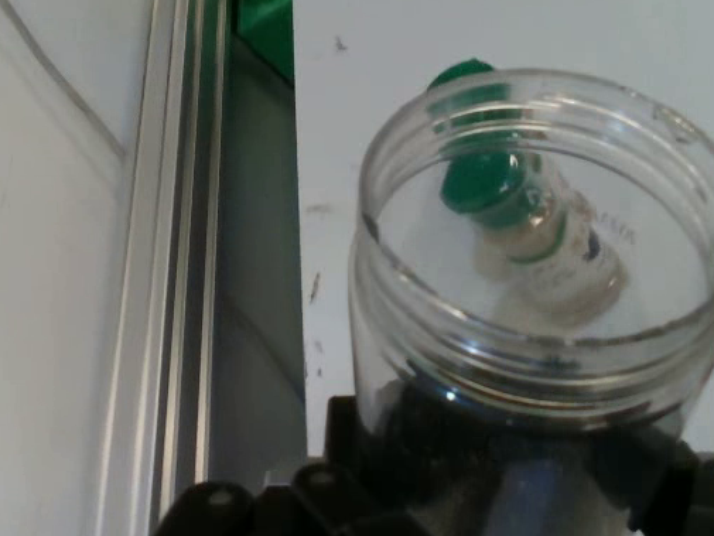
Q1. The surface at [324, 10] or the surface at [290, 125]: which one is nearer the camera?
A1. surface at [324, 10]

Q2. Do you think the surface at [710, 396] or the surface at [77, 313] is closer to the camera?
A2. surface at [710, 396]

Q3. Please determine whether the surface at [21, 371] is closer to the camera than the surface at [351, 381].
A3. no

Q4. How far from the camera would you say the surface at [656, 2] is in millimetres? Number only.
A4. 442

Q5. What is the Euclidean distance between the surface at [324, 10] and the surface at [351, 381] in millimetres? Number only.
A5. 291

